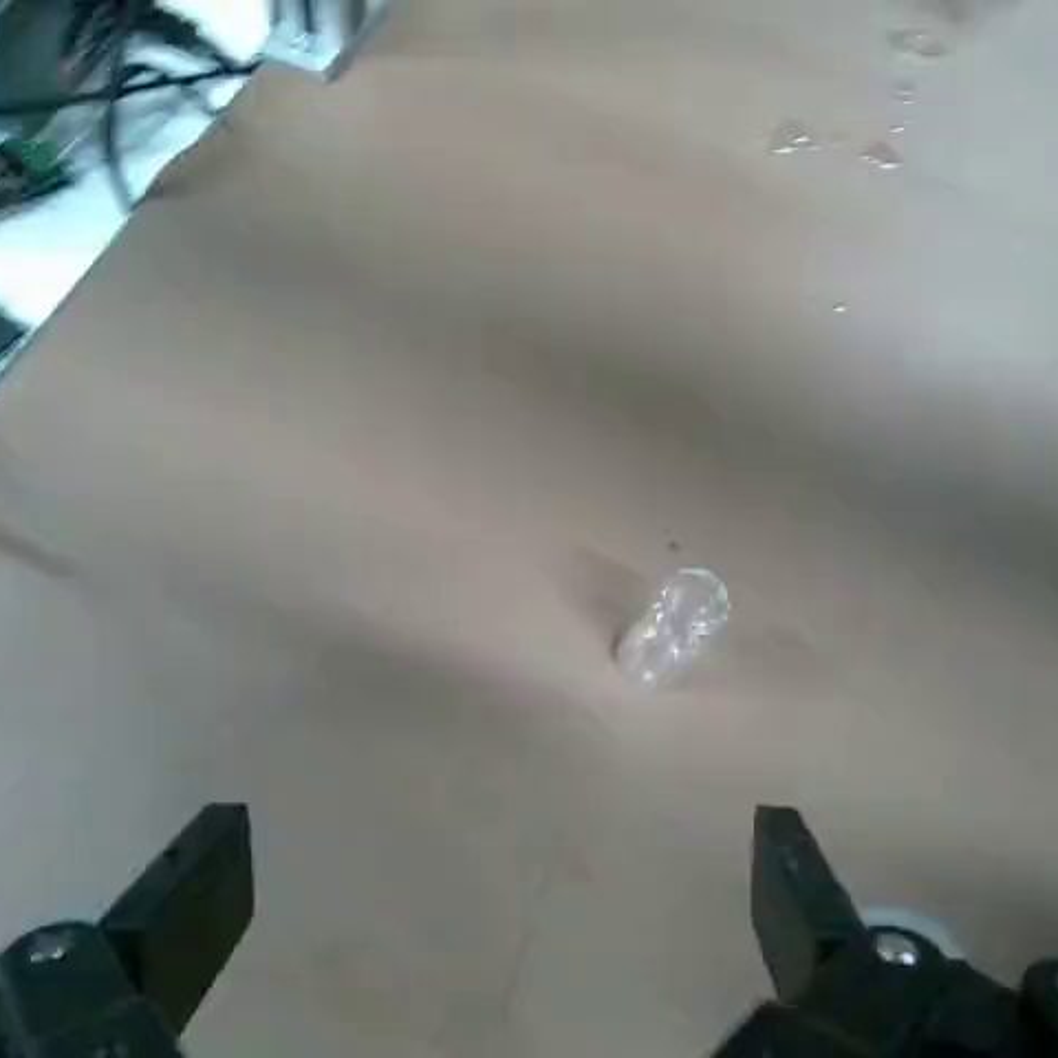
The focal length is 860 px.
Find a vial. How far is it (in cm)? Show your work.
Location: (691, 607)
Edges: (649, 607), (699, 650)
Apparent span = √((699 − 649)² + (650 − 607)²) = 66 px
Real span ≈ 2.8 cm
Depth = focal length × real span / apparent span = 860 × 2.8 / 66 = 36.5 cm
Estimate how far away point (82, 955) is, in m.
0.094
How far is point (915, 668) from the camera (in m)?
0.371
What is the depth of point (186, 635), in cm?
33.4
